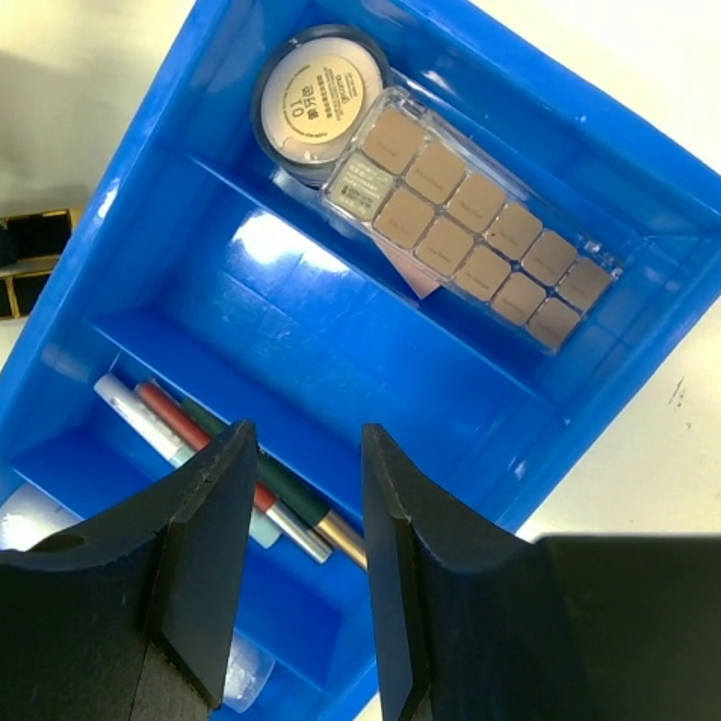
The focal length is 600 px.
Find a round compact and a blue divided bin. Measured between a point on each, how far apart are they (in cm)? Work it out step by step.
Round compact: at (318, 86), depth: about 24.1 cm
Blue divided bin: at (206, 278), depth: about 29.7 cm
Difference in the image plane: about 9.1 cm
Depth difference = 29.7 - 24.1 = 5.6 cm
Total distance = sqrt(difference in the image plane^2 + depth difference^2) = sqrt(9.1^2 + 5.6^2) = 10.7 cm
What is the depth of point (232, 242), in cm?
29.2
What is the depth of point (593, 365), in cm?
22.2
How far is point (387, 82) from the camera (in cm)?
23.3
